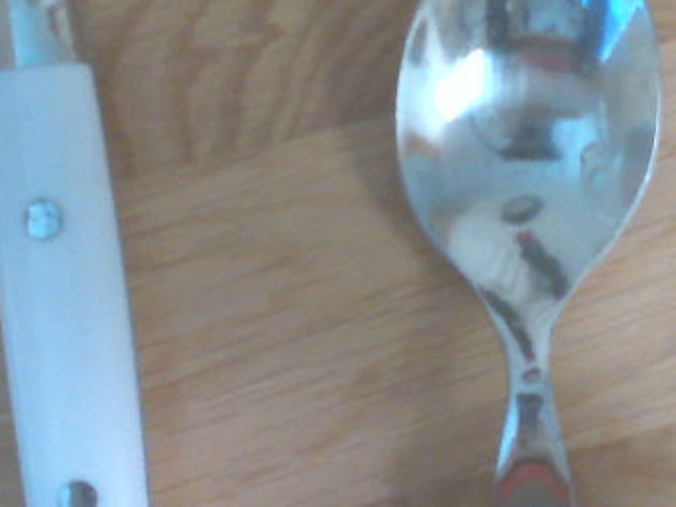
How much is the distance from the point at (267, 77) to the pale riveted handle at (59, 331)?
Around 0.045 m.

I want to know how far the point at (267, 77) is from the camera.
Around 0.167 m.

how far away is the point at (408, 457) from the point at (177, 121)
Around 0.056 m.

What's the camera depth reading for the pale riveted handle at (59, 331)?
Around 0.149 m.

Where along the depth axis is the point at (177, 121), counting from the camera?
Around 0.166 m.

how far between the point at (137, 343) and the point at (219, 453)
Around 0.019 m.

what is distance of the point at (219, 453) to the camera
Around 0.167 m.

